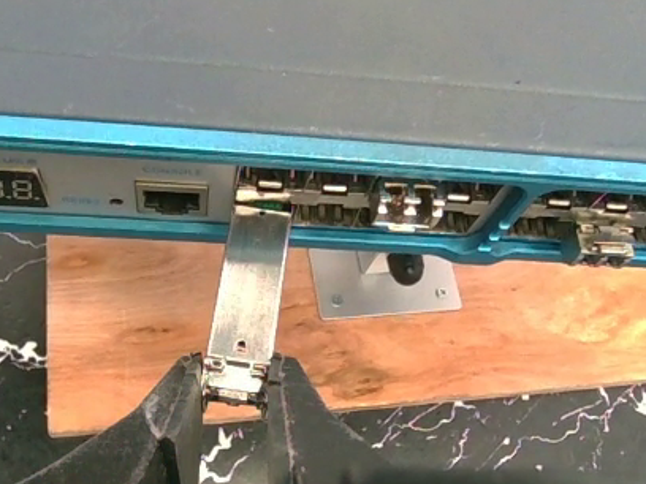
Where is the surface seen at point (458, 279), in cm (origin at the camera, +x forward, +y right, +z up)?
(48.3, 9.2, -2.6)

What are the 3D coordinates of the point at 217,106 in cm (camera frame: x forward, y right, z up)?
(13.5, -2.1, 2.6)

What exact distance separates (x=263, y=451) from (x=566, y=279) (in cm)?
24.9

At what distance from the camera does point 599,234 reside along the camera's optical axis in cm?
16.7

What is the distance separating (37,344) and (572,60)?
1.168 ft

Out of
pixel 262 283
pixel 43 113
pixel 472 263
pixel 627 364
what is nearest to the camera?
pixel 43 113

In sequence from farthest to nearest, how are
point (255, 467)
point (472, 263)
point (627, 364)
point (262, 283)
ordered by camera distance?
point (627, 364) → point (255, 467) → point (472, 263) → point (262, 283)

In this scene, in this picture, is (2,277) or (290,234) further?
(2,277)

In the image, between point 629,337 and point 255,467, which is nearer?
point 255,467

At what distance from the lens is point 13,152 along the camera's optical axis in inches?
5.33

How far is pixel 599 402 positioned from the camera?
479 mm

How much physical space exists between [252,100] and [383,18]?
0.038 meters

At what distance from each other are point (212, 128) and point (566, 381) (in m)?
0.399

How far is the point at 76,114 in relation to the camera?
0.420ft

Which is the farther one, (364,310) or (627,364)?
(627,364)

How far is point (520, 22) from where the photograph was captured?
0.161 metres

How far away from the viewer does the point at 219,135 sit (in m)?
0.132

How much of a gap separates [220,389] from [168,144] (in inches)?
1.93

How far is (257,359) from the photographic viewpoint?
0.456 ft

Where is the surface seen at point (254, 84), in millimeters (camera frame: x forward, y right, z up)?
(139, -14, 31)

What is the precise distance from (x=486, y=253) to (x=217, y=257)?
296 millimetres

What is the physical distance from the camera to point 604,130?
150 mm

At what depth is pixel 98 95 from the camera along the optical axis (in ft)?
0.430
